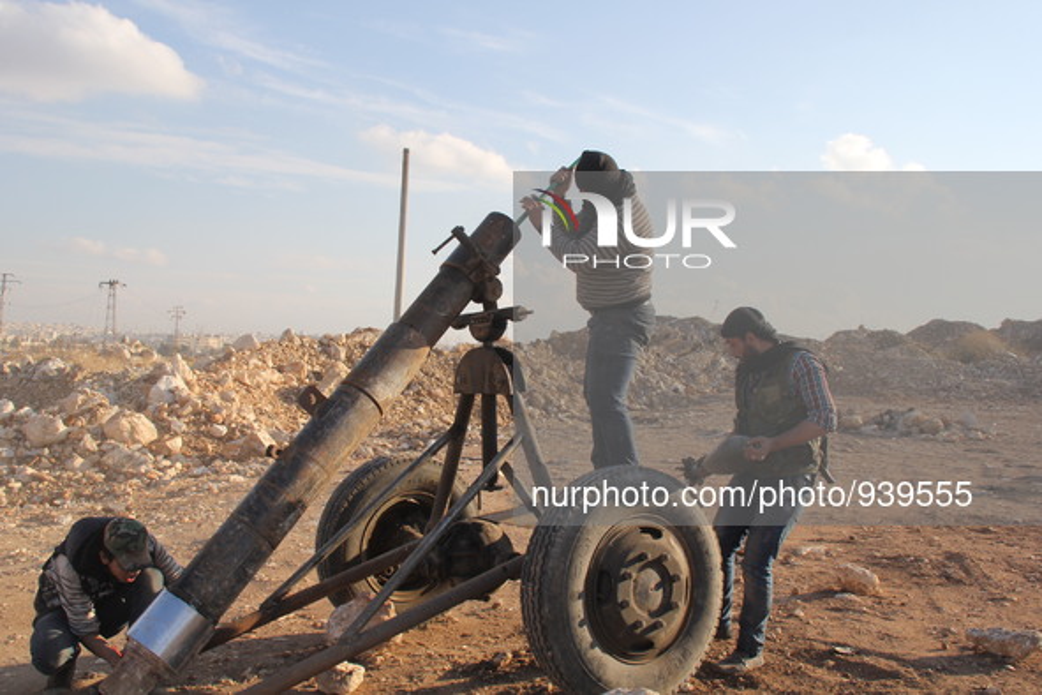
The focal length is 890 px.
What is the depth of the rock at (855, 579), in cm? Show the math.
Edge pixels: (835, 574), (881, 586)
Actual span: about 29.1 cm
Span in pixels = sqrt((881 - 835)^2 + (586 - 574)^2) = 48 px
Distance from the camera = focal length * actual span / span in pixels = 890 * 29.1 / 48 = 539.6 cm
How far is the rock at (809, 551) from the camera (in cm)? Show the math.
Edge pixels: (794, 550), (827, 550)
Actual span: about 23.8 cm
Span in pixels = 827 - 794 = 33 px
Distance from the camera = focal length * actual span / span in pixels = 890 * 23.8 / 33 = 641.9 cm
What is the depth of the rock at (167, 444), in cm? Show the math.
Edge pixels: (151, 446), (183, 446)
Actual span: about 39.5 cm
Span in pixels = 183 - 151 = 32 px
Distance from the camera = focal length * actual span / span in pixels = 890 * 39.5 / 32 = 1098.6 cm
